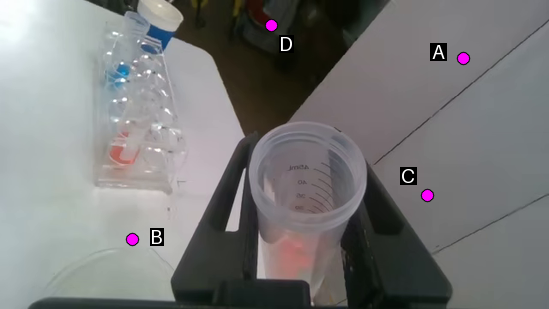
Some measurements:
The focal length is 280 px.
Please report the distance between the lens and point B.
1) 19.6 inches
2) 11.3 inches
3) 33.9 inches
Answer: 2
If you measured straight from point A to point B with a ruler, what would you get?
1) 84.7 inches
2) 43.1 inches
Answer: 2
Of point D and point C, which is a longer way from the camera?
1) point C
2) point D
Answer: 2
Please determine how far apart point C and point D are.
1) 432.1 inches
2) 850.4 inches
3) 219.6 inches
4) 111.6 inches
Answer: 4
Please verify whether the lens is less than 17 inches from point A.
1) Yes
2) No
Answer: 2
